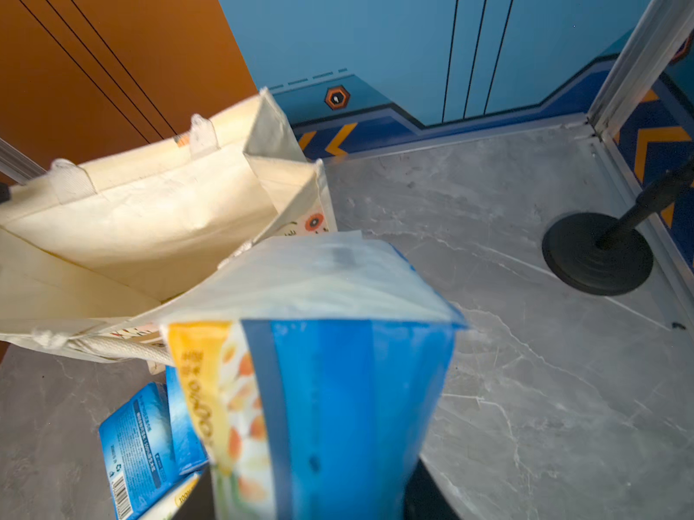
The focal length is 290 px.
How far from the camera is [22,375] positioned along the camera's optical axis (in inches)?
20.01

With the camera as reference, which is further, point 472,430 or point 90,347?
point 472,430

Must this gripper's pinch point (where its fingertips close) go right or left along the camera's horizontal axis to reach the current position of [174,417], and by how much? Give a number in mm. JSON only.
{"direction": "left", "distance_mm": 206}

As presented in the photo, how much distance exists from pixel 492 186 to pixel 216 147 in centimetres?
43.7

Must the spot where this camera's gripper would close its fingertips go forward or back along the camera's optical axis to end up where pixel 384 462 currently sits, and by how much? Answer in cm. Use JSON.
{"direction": "back", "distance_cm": 3.7}

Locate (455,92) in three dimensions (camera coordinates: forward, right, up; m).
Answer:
(0.530, 0.187, 0.274)

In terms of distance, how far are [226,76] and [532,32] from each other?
1.589 ft

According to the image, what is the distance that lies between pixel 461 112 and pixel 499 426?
0.480m

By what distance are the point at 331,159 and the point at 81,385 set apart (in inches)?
24.46

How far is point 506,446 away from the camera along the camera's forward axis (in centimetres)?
36.0

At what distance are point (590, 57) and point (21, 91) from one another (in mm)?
988

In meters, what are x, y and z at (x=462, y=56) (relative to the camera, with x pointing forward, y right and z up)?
(0.477, 0.179, 0.300)

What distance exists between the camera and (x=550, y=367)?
0.389 metres

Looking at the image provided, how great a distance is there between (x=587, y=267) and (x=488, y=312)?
0.131 meters

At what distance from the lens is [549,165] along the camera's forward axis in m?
0.514

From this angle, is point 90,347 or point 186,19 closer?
point 90,347

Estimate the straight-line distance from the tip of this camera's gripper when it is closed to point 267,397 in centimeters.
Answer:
4.9

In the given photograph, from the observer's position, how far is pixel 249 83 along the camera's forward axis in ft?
1.629

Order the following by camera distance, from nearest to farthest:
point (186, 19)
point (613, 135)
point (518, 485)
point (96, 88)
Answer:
1. point (518, 485)
2. point (186, 19)
3. point (96, 88)
4. point (613, 135)

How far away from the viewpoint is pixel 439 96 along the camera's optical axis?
532mm

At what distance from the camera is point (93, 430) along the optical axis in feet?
1.445

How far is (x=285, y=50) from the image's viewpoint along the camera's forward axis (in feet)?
1.479

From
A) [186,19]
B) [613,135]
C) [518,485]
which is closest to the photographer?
[518,485]

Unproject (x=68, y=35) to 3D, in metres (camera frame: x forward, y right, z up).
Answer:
(0.411, -0.442, 0.331)

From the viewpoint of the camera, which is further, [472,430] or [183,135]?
[472,430]

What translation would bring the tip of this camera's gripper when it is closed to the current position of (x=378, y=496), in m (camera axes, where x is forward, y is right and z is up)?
(-0.037, 0.015, 0.006)

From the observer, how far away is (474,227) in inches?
19.20
